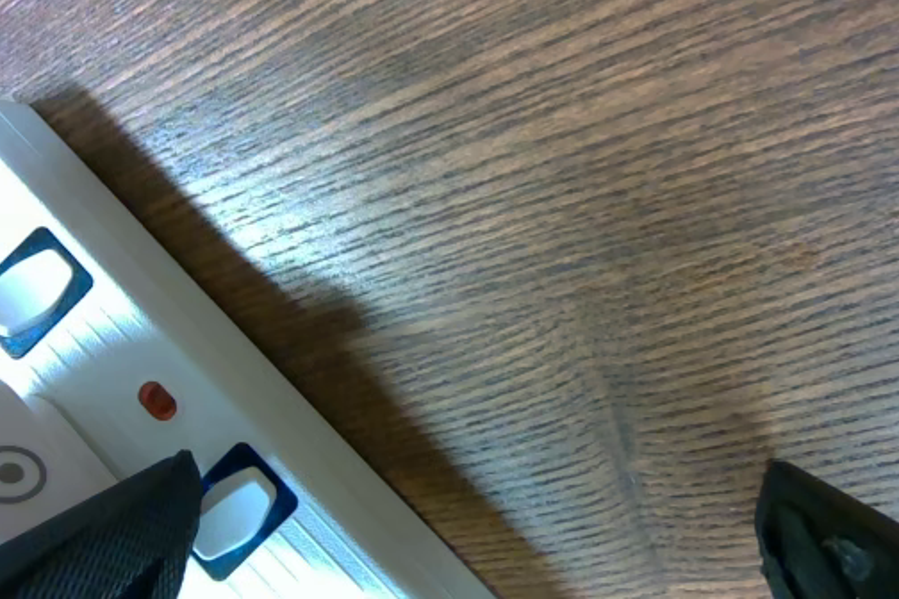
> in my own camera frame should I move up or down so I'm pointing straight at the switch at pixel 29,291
up
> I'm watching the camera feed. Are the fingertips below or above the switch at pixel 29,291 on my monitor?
below
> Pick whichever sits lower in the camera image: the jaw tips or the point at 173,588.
the point at 173,588
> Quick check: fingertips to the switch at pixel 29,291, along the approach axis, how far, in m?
0.022
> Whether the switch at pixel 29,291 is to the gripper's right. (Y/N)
N
